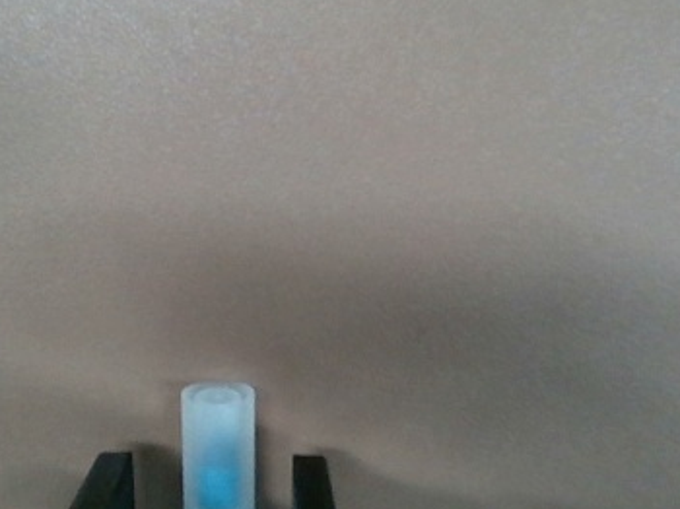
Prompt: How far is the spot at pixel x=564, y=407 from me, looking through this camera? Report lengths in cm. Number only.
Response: 17.0

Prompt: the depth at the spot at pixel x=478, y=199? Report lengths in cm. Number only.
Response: 16.0

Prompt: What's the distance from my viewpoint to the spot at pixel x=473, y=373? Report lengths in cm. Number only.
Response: 16.7

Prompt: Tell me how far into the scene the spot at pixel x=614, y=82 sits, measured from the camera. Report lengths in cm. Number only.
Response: 15.8

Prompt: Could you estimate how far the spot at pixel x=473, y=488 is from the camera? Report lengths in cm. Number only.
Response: 17.2

